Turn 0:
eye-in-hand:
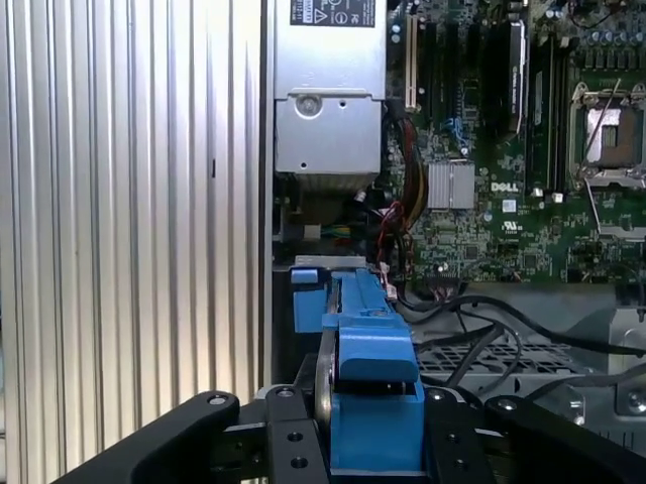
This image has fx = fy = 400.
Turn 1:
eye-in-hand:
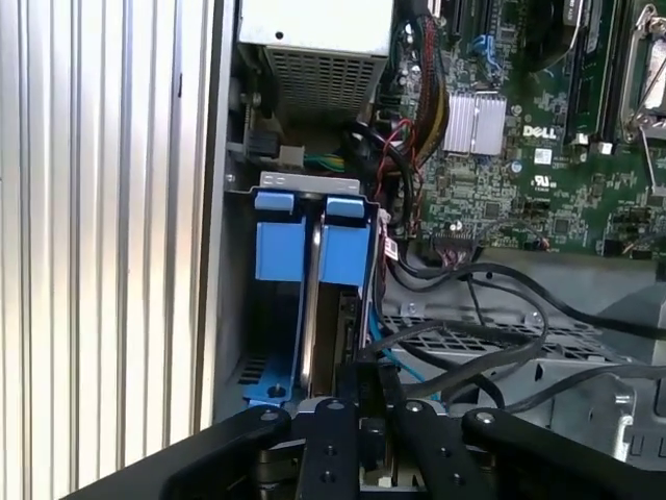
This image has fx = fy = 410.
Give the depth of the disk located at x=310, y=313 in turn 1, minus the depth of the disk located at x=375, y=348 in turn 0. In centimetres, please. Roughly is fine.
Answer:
9 cm.
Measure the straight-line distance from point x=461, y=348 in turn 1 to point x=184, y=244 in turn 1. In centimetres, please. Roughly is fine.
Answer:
23 cm.
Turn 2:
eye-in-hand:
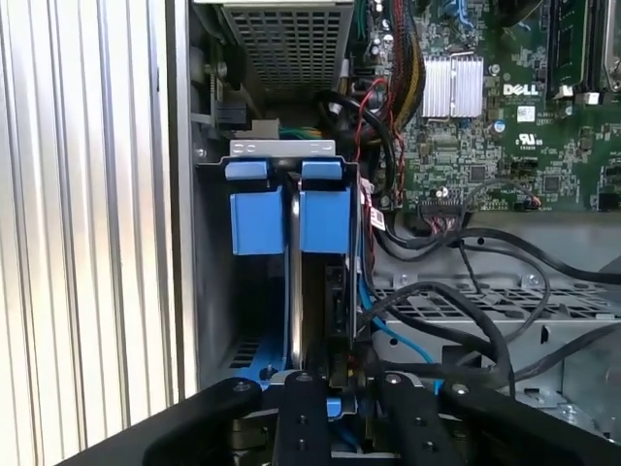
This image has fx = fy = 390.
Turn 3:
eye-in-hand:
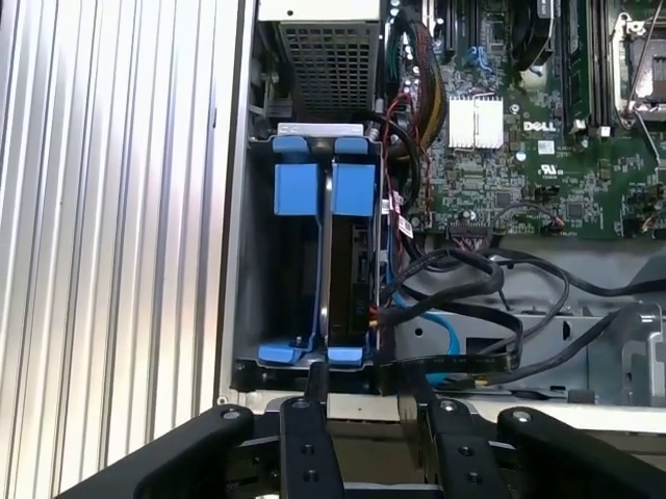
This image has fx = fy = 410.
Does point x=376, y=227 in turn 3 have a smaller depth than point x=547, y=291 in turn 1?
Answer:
Yes.
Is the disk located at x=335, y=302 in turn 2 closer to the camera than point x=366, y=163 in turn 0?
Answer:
Yes.
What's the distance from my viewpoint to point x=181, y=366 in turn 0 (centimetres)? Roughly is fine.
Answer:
40 cm.
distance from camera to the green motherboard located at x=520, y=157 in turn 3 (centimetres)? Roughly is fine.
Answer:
33 cm.
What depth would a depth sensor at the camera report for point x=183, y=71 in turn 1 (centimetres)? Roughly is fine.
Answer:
32 cm.
